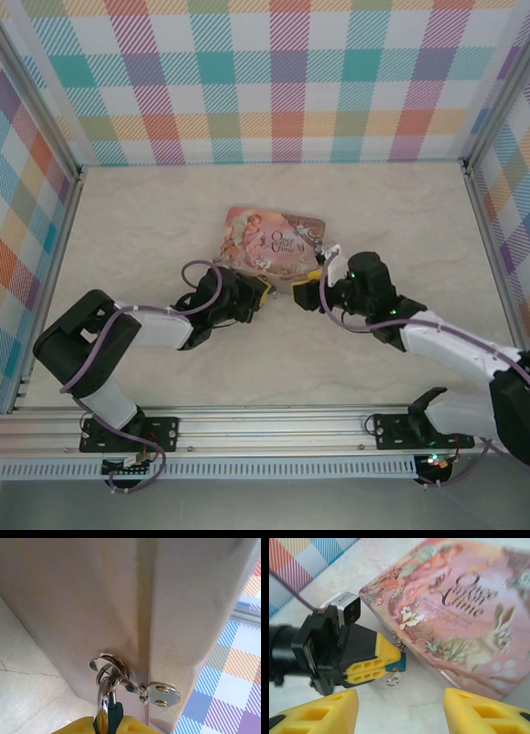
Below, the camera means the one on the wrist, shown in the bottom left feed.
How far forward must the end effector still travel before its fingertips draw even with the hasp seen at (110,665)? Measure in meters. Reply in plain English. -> In the gripper's forward direction, the gap from the tips to the hasp seen at (110,665) measures 0.014 m.
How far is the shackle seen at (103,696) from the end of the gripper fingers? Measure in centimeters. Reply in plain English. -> Measured from the fingertips, the shackle seen at (103,696) is 1.5 cm away.
